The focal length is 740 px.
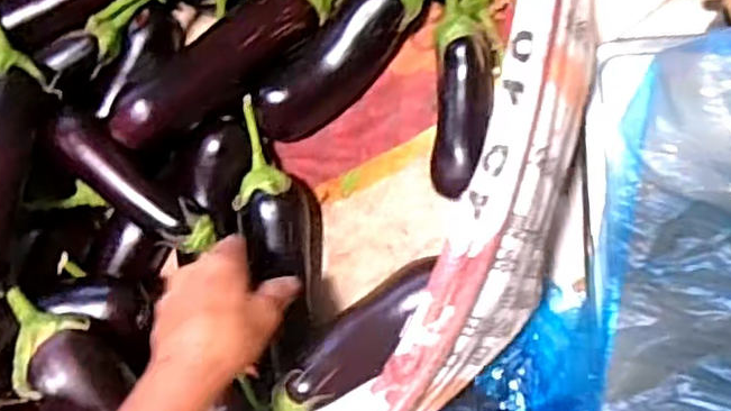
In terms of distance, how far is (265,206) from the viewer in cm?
59.0

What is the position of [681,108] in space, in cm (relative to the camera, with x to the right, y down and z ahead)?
(13.6, -4.2, 31.0)

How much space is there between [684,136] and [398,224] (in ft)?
1.119

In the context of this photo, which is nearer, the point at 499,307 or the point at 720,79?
the point at 720,79

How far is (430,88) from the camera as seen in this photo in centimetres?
62.8

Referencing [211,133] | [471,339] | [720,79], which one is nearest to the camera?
[720,79]

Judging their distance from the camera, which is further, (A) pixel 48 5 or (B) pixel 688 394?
(A) pixel 48 5

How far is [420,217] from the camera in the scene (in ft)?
2.051

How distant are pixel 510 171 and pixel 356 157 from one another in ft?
0.896

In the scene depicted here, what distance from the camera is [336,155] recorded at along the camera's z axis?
644 mm

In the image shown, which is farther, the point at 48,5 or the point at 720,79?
the point at 48,5

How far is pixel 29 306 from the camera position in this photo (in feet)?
1.784

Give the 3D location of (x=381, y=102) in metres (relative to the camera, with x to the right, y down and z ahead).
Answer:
(0.015, -0.091, 0.638)

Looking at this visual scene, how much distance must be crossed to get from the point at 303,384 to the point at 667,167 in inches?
12.98

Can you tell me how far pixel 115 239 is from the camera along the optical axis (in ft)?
2.113

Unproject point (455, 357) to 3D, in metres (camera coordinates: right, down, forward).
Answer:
(0.049, 0.081, 0.400)

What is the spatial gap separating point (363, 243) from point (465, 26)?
20.0 centimetres

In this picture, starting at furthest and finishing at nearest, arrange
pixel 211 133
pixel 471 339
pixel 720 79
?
1. pixel 211 133
2. pixel 471 339
3. pixel 720 79

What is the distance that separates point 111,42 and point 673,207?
48.2cm

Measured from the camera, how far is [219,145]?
0.609m

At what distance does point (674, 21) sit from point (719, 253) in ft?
1.203

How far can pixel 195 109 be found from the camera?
1.921ft

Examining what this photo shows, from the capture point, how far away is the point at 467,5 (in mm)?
590
